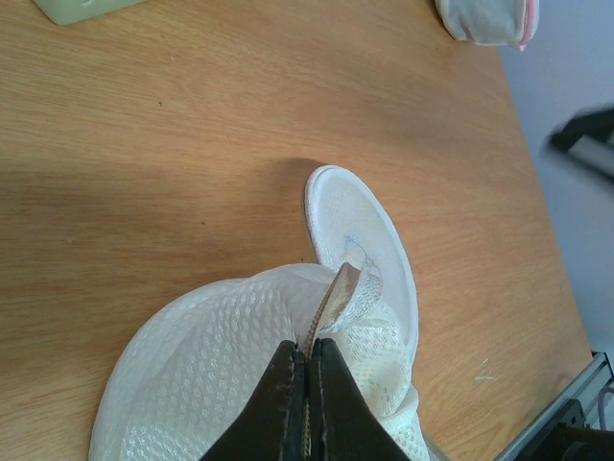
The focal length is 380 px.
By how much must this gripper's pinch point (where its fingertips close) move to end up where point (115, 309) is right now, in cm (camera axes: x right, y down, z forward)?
(-9.8, 0.9, 9.8)

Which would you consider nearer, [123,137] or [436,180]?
[123,137]

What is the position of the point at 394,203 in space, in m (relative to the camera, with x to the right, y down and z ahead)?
(0.091, -0.025, 0.376)

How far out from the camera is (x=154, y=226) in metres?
0.218

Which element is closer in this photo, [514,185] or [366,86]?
[366,86]

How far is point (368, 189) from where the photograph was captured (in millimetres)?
334

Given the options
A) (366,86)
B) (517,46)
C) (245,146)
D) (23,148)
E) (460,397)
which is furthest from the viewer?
(517,46)

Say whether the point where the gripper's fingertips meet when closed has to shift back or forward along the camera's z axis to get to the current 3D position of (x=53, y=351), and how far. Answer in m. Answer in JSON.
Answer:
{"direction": "forward", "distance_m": 0.077}

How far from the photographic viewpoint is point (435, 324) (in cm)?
36.7

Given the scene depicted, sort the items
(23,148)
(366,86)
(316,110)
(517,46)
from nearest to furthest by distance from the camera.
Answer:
(23,148) < (316,110) < (366,86) < (517,46)

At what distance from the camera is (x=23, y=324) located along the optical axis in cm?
16.8

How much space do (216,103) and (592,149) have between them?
241mm

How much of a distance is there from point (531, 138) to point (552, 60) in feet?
0.463

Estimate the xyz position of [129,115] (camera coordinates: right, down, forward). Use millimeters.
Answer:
(-105, -67, 225)

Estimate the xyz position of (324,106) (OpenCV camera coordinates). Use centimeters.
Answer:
(1.9, -11.2, 34.5)

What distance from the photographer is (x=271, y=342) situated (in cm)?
13.7

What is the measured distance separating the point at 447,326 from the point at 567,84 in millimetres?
561

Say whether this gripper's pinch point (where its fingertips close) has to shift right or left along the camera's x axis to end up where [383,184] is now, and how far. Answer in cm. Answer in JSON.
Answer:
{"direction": "right", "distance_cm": 7.8}

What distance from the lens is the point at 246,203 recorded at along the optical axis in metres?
0.262

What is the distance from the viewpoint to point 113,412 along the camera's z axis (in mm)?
173

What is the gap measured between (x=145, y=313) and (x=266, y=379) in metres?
0.153

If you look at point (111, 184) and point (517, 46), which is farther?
point (517, 46)

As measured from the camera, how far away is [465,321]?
0.403 meters

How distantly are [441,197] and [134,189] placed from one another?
1.127 feet

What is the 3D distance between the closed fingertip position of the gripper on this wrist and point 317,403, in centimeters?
2.5

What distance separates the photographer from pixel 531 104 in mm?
705

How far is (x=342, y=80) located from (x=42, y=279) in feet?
1.013
